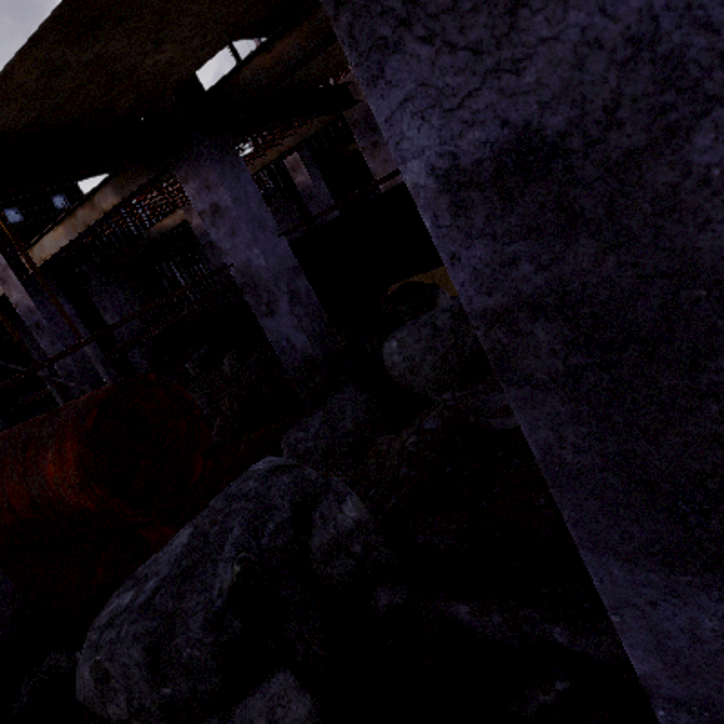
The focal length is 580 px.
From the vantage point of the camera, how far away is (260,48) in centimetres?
628

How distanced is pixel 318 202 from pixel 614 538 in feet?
58.6

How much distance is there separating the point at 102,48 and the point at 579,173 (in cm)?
478

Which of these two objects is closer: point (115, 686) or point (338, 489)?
point (115, 686)

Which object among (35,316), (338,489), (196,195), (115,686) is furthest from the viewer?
(35,316)

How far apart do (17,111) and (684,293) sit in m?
5.38

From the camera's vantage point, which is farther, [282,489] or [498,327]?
[282,489]

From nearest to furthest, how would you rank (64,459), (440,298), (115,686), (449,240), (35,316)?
(449,240), (115,686), (64,459), (440,298), (35,316)

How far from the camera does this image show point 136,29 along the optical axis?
4.42 m

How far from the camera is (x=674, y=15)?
0.68m

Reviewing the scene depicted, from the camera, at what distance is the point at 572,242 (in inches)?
32.9

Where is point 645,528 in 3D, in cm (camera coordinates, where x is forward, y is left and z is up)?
(99, -47, -28)

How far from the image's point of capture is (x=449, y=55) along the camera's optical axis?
0.79 m

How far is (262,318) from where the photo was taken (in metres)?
7.80

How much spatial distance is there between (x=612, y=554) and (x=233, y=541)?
2.08 metres

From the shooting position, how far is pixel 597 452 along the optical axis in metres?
0.97

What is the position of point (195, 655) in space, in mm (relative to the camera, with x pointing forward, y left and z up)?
(2367, 701, -1226)

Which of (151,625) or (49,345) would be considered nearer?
(151,625)

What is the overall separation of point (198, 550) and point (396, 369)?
189 inches

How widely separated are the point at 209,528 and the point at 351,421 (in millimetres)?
4354

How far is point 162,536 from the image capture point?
5.52 meters

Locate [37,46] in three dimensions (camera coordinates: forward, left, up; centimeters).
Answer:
(387, 222, 214)

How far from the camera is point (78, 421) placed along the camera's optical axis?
470cm
